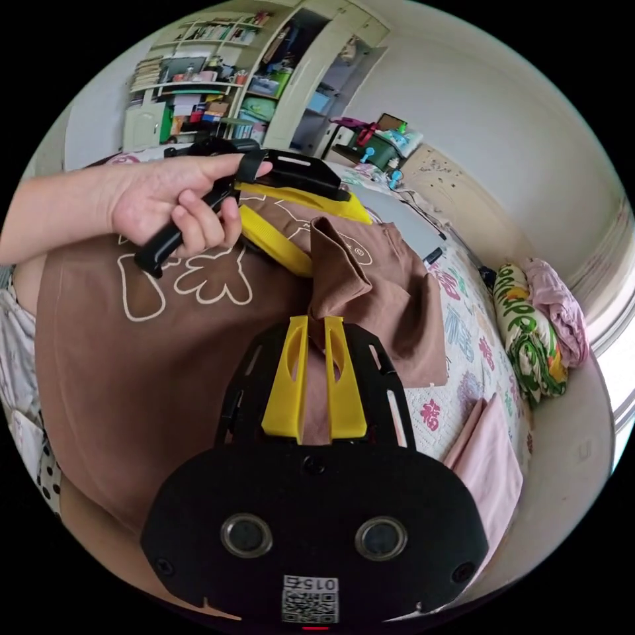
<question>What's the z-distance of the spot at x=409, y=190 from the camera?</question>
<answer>1656 mm</answer>
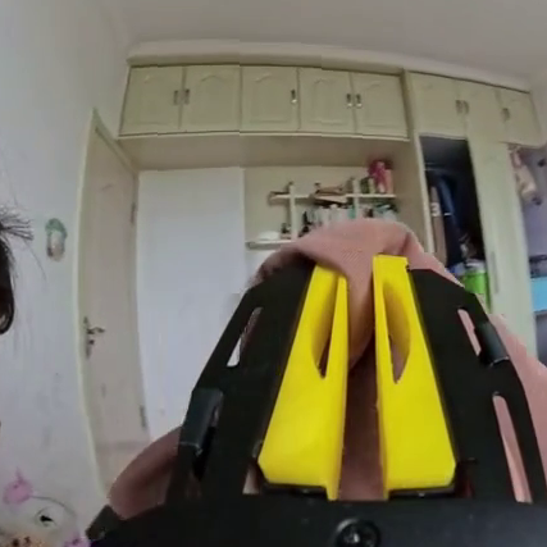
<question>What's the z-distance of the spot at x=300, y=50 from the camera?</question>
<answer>3076 mm</answer>
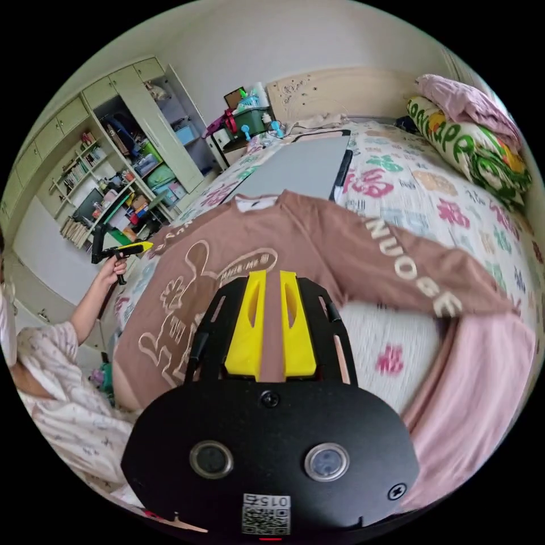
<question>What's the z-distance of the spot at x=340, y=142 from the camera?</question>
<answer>847 mm</answer>
